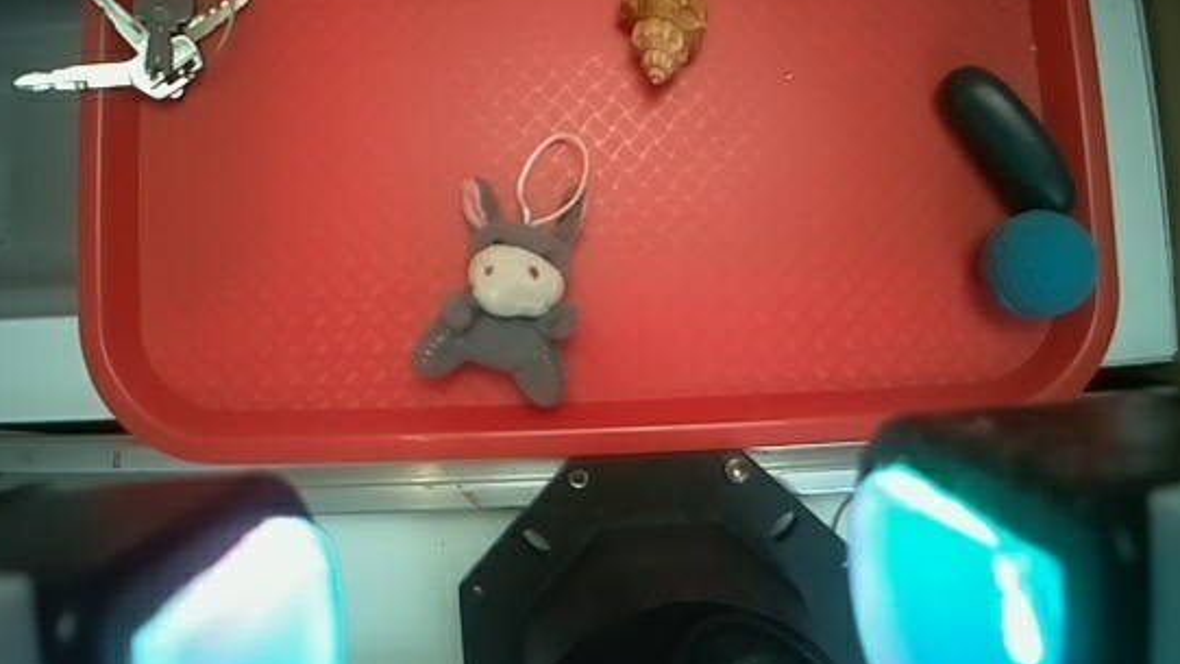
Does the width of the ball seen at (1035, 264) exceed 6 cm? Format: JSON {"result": false}
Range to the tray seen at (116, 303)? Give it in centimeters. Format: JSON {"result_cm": 27.0}
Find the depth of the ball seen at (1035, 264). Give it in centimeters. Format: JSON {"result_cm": 25.9}
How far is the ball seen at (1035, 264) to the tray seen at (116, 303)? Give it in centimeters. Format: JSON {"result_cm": 35.0}
